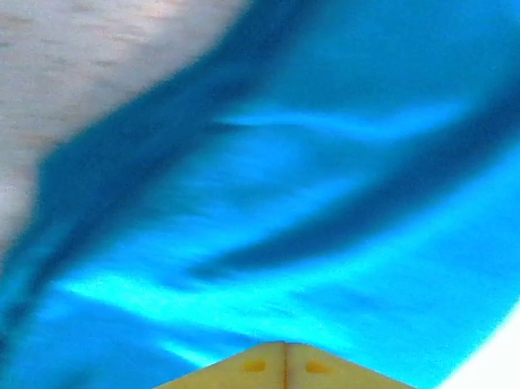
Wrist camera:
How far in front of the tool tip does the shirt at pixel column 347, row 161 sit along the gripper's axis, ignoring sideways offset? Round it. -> 6 centimetres.
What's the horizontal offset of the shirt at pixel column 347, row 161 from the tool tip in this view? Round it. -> 2 centimetres right.
